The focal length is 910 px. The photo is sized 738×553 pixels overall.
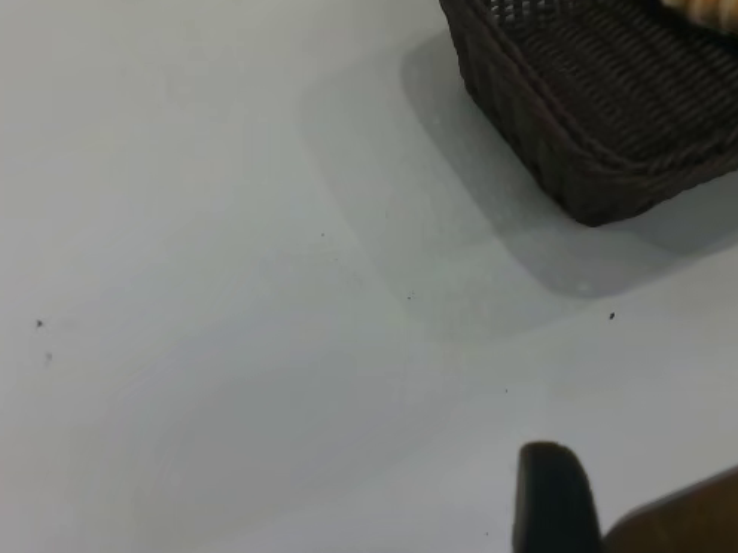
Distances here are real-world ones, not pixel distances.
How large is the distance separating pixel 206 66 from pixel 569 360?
28.0 centimetres

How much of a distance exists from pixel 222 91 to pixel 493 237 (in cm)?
18.6

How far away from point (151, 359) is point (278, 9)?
242 millimetres

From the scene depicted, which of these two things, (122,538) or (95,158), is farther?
(95,158)

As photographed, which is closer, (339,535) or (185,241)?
(339,535)

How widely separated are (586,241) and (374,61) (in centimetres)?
17.2

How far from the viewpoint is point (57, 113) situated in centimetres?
54.6

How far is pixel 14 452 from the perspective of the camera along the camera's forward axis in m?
0.450

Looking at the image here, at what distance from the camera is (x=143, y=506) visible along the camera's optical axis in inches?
17.08

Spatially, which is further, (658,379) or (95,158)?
(95,158)

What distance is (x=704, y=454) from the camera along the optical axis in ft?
1.421

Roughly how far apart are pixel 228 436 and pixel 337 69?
235 millimetres

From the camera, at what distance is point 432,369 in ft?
1.507

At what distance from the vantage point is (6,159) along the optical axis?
531mm

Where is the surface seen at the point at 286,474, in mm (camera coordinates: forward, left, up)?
(438, 40, -96)

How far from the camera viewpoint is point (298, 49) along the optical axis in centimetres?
56.2

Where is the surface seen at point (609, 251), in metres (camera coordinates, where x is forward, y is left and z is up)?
(0.487, -0.129, 0.013)

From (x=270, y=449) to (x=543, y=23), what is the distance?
0.974 ft

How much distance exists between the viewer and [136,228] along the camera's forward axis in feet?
1.662

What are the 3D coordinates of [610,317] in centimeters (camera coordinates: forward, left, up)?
(46.9, -12.5, -2.1)

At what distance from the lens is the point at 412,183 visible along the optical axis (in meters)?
0.513
